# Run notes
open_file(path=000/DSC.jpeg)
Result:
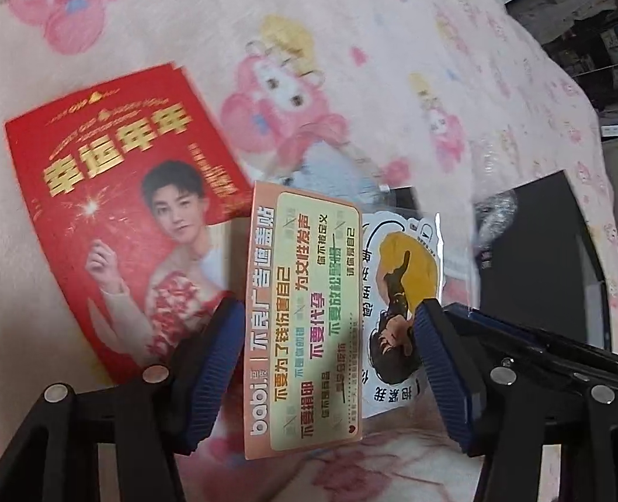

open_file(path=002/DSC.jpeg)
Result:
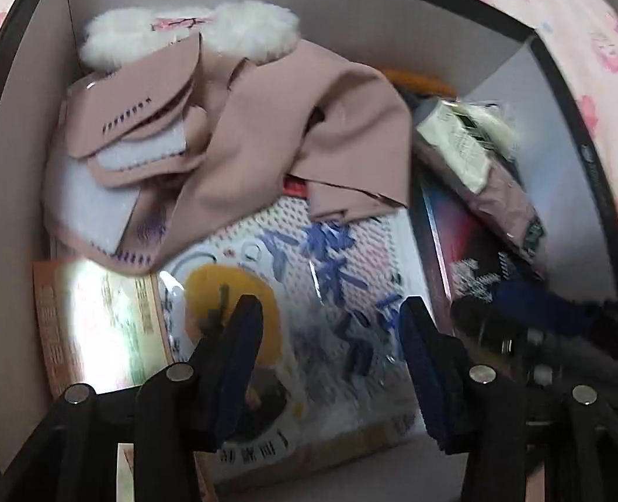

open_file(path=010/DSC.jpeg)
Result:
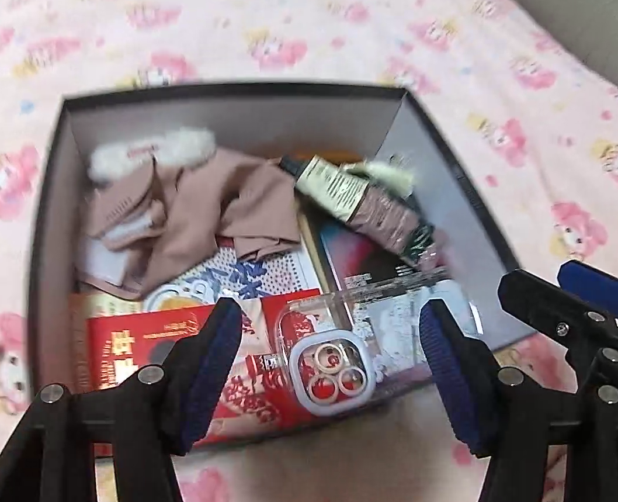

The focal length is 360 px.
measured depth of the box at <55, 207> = 7.3 inches
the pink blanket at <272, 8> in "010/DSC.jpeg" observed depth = 18.3 inches
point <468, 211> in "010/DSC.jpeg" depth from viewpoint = 10.4 inches
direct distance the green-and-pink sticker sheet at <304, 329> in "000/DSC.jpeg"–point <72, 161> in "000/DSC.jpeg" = 4.3 inches
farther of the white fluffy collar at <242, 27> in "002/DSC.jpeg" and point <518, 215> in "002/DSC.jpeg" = point <518, 215> in "002/DSC.jpeg"
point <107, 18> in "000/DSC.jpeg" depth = 4.6 inches
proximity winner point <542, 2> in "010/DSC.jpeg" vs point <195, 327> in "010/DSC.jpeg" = point <195, 327> in "010/DSC.jpeg"
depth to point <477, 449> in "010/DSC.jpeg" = 2.6 inches
